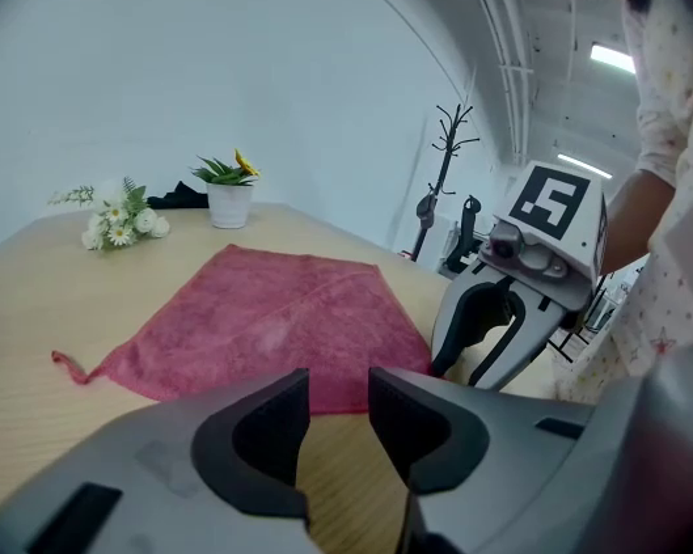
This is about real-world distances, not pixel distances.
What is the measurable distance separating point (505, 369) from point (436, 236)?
194.4 cm

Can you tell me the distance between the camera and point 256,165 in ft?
2.289

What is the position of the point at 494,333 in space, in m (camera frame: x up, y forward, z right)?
(-0.084, 0.253, 0.220)

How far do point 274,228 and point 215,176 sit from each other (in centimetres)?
18.3

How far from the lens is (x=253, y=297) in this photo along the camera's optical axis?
20.7 cm

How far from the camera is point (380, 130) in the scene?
1.036 metres

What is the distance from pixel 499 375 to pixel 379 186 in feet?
4.409

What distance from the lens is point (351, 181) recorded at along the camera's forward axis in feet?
3.563

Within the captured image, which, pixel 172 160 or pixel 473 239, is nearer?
pixel 172 160

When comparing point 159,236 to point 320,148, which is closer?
point 159,236

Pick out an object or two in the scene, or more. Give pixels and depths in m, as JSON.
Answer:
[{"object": "towel", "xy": [279, 330], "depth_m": 0.174}, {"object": "coat stand", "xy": [447, 160], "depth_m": 1.295}, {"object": "small potted plant", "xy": [227, 199], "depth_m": 0.354}]

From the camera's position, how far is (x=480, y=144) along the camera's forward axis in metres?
2.145

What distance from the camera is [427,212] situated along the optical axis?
1.384 m

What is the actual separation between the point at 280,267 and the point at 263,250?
0.074 meters

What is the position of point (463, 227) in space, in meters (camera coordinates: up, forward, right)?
(0.510, 1.868, 1.210)

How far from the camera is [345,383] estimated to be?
0.464 feet

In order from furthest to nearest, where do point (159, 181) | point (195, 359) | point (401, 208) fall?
point (401, 208) → point (159, 181) → point (195, 359)

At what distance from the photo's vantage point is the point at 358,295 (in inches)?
10.50
